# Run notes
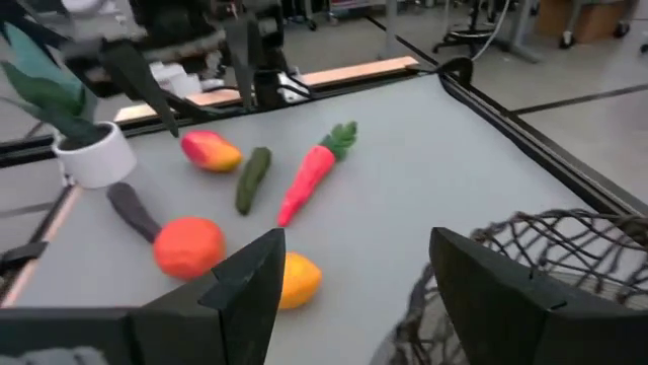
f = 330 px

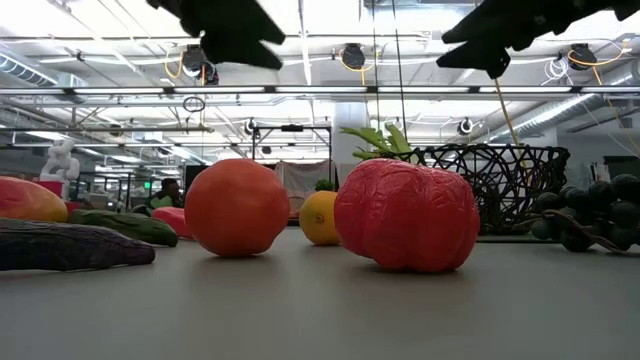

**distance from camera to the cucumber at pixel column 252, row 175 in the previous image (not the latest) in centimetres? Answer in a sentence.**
The cucumber at pixel column 252, row 175 in the previous image (not the latest) lies at roughly 48.0 centimetres from the camera.

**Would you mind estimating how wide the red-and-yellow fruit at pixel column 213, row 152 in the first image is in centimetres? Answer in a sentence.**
Edge to edge, the red-and-yellow fruit at pixel column 213, row 152 in the first image spans 5.9 centimetres.

